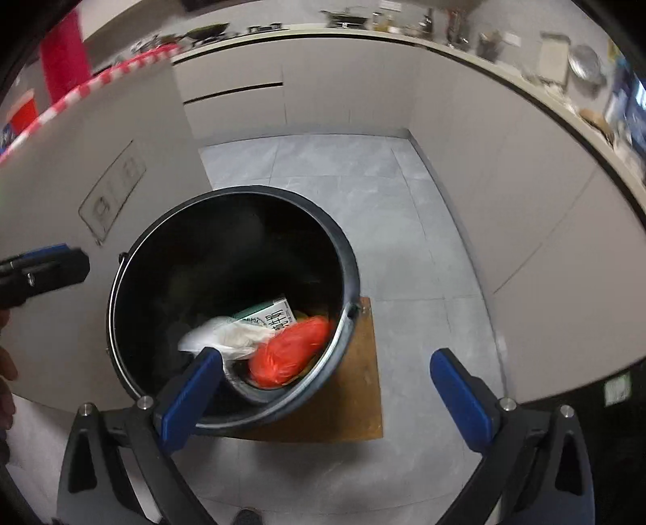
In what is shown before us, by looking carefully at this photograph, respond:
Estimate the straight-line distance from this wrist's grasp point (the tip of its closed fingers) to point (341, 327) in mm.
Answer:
40

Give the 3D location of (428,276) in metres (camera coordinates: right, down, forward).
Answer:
(0.433, -0.007, 0.973)

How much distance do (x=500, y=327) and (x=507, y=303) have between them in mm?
108

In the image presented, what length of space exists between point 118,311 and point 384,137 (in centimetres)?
185.1

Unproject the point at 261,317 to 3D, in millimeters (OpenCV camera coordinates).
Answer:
(-97, 60, 364)

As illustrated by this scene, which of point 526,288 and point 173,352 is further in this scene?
point 526,288

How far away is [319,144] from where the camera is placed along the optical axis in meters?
1.49

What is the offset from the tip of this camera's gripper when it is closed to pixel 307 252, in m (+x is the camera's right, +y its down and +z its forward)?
(-0.021, -0.064, 0.140)

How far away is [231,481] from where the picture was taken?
1.875ft

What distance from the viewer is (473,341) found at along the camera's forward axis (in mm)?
822

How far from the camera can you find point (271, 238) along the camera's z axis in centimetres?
29.1

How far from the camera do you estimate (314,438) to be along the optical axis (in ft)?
1.07

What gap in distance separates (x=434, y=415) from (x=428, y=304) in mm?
428

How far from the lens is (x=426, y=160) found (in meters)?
1.31

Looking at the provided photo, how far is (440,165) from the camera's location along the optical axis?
1.15 meters

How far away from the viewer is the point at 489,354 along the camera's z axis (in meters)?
0.79

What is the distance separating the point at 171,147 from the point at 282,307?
458mm

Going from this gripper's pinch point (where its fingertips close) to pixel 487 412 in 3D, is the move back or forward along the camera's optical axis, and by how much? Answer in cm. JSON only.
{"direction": "back", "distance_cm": 7.0}

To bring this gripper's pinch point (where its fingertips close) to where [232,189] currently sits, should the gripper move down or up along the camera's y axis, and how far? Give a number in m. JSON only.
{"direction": "up", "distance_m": 0.134}

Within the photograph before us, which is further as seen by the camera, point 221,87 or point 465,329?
point 221,87

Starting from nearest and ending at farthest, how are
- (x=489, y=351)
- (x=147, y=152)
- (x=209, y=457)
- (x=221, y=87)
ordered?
1. (x=147, y=152)
2. (x=209, y=457)
3. (x=489, y=351)
4. (x=221, y=87)

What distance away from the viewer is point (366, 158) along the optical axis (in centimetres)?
140.2

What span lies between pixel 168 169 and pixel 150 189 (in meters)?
0.09

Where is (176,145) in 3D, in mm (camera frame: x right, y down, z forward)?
(-357, -318, 450)

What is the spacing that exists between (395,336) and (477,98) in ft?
3.39

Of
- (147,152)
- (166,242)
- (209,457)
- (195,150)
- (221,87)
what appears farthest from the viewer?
(221,87)
